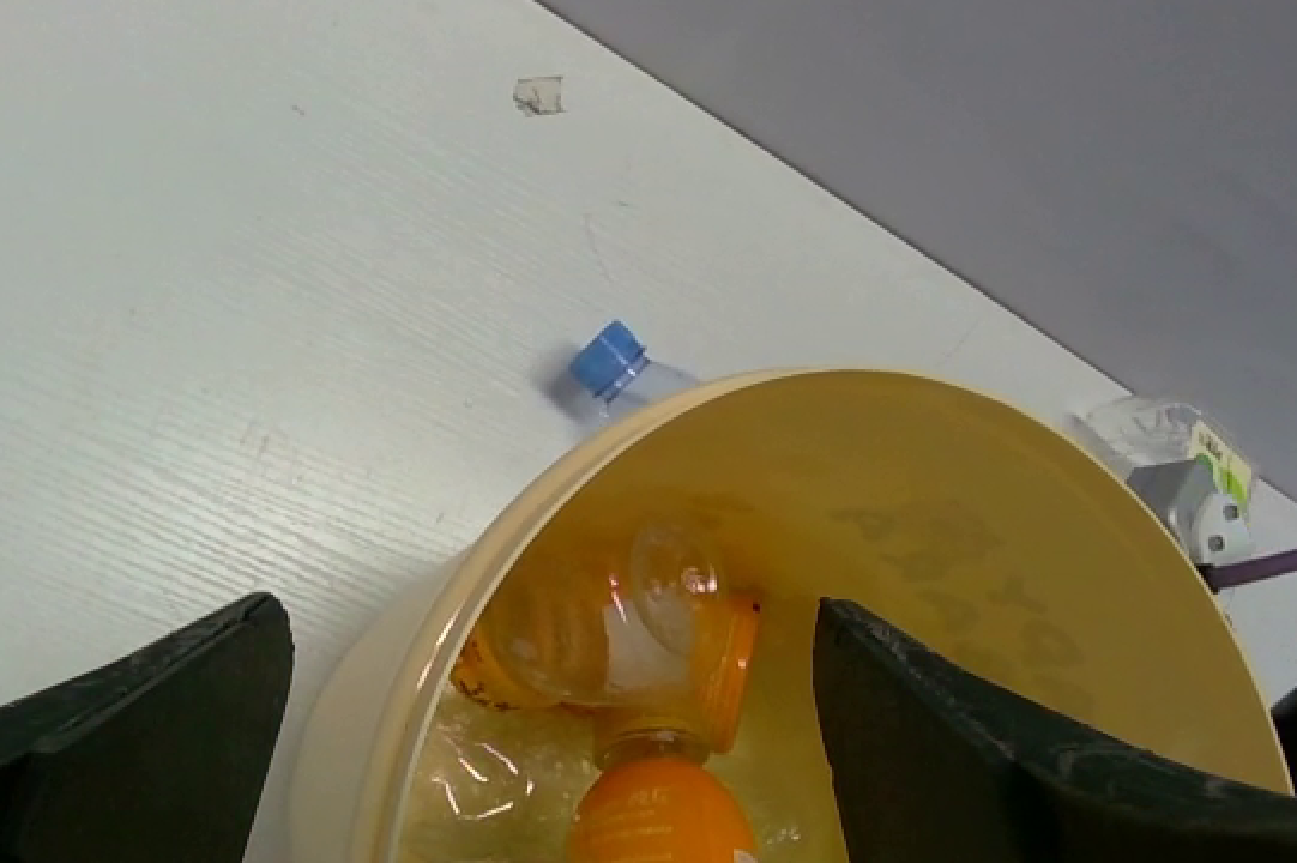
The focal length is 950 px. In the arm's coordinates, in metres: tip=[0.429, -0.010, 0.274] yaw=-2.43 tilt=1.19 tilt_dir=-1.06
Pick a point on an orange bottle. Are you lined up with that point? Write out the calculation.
Orange bottle: pixel (660, 833)
Going straight down, the gripper lands at: (288, 703)
Offset right in the image ≈ 0.091 m
Offset up in the image ≈ -0.043 m
Image right, in the arm's axes = (cos(yaw), sin(yaw)) = (cos(-2.43), sin(-2.43)) = (-0.757, -0.653)
Image up, in the arm's axes = (-sin(yaw), cos(yaw)) = (0.653, -0.757)
Move = offset right × image right + offset up × image up = 0.091 × (-0.757, -0.653) + (-0.043) × (0.653, -0.757) = (-0.097, -0.027) m
Goal = tip + move = (0.429, -0.010) + (-0.097, -0.027) = (0.332, -0.037) m
Length of the move = √((-0.097)² + (-0.027)²) = 0.101 m
Lined up (within 0.02 m)? 0.101 ≥ 0.02, so no
